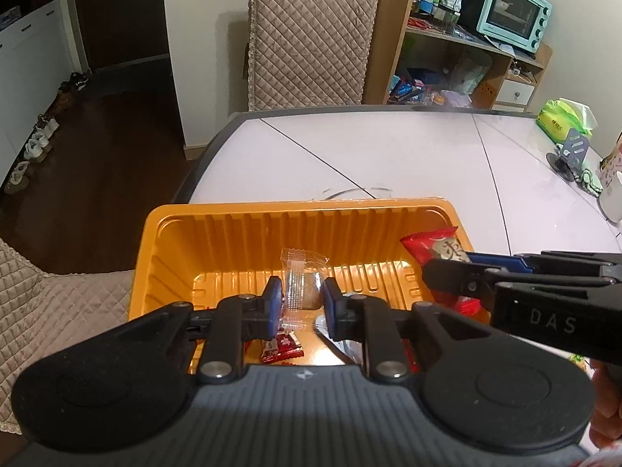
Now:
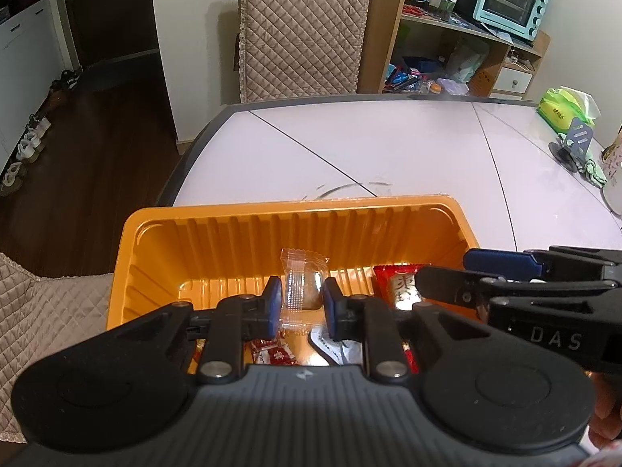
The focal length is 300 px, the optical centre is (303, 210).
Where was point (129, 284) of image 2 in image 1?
[151, 273]
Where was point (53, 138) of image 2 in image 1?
[60, 139]
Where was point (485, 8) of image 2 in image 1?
[488, 21]
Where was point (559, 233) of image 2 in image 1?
[553, 240]
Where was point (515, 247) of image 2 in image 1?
[509, 252]
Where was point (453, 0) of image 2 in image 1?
[456, 13]
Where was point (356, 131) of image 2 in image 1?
[360, 140]
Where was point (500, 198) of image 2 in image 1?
[496, 206]
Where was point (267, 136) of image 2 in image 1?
[277, 143]
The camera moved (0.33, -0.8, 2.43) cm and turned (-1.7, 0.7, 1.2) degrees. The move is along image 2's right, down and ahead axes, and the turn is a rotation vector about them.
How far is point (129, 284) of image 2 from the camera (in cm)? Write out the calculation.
Same point in image 1: (151, 273)
Lens distortion: too large to triangulate
Depth by eye ≈ 17.4 cm
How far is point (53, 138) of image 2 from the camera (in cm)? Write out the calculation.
Same point in image 1: (60, 139)
Lens distortion: too large to triangulate
Depth by eye ≈ 145.0 cm
